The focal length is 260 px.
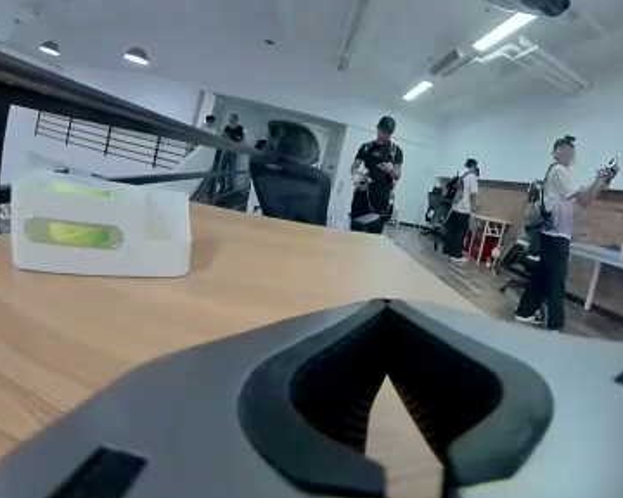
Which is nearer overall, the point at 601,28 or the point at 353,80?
the point at 601,28

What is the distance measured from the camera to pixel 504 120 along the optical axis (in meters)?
2.942

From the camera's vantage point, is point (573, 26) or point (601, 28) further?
point (573, 26)

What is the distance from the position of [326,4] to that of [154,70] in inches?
128.43

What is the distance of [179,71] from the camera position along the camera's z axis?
3860mm

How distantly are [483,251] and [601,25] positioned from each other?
136.38 inches

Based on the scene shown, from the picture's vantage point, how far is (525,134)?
2608mm

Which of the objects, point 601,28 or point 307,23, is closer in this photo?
point 601,28

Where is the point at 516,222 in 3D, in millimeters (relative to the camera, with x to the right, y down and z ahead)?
(2851, -229, 2972)

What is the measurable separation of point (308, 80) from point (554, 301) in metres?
4.886

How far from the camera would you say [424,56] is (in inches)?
117.08

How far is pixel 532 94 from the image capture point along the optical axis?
2362 mm

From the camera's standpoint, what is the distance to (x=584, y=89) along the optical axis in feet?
5.215

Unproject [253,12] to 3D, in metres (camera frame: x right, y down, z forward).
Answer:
(-1.094, -3.351, 2.925)

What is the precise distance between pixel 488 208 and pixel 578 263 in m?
1.680

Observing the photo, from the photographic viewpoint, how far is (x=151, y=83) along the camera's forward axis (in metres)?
3.886

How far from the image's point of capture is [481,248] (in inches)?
138.11

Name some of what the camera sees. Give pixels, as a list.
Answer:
- green label [104,234]
